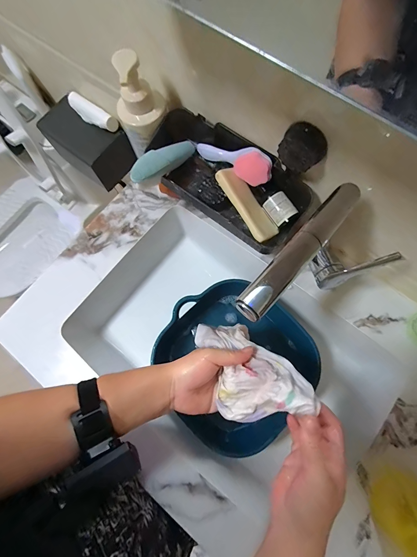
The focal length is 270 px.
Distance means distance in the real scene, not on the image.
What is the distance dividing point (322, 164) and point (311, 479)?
0.358 m

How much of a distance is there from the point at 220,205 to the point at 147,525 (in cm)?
44.8

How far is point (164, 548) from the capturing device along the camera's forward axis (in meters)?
0.357

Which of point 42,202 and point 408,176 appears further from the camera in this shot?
point 42,202

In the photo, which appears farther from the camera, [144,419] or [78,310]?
[78,310]

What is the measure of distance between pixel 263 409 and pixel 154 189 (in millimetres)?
440

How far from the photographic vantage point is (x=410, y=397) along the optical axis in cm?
42.7

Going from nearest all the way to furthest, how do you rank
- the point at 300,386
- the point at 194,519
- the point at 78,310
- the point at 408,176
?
the point at 300,386 < the point at 408,176 < the point at 194,519 < the point at 78,310

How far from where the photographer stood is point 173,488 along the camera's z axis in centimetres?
40.6

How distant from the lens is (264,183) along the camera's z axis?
417 millimetres

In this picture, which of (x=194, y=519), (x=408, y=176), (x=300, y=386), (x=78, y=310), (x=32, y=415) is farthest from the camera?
(x=78, y=310)

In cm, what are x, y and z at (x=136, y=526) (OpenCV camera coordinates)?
(-8.5, 29.0, 31.6)

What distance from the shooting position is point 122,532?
298 millimetres

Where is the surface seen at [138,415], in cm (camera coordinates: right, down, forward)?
(-8.1, 15.8, 31.2)

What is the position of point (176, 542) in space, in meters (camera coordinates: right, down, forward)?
(-0.045, 0.371, 0.379)

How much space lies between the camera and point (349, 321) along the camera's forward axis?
45.8 centimetres

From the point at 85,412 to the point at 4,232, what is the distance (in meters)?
1.327

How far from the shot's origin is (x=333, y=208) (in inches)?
11.57

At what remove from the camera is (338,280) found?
0.401 metres

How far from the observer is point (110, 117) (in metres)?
0.641

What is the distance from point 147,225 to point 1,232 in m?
1.124

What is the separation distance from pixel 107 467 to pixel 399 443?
1.383ft
